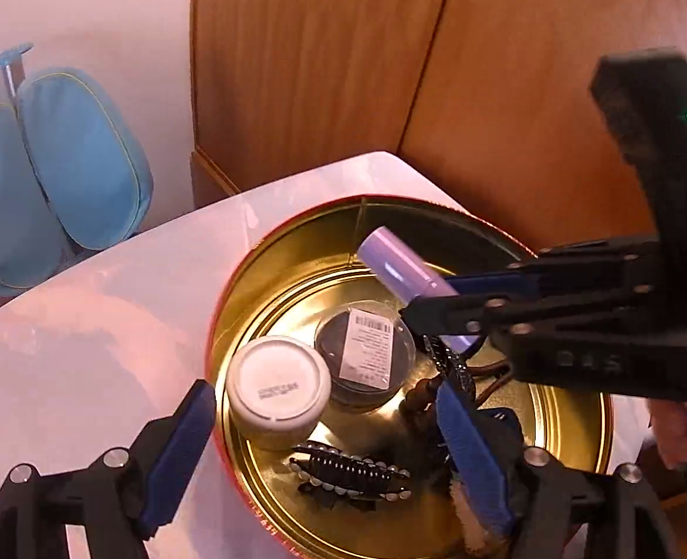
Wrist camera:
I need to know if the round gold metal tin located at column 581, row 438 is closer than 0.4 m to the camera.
yes

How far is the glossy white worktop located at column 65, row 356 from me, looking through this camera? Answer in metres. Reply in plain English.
It's roughly 0.220 m from the lens.

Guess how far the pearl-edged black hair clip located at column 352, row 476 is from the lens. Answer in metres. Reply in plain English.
About 0.189 m.

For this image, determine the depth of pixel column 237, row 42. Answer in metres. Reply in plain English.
About 0.633 m.

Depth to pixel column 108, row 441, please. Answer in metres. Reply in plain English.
Approximately 0.193 m.

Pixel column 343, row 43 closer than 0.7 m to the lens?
yes

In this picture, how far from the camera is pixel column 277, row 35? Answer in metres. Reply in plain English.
Its depth is about 0.540 m.

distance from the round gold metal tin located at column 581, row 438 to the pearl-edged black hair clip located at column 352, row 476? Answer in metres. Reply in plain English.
Around 0.171 m.

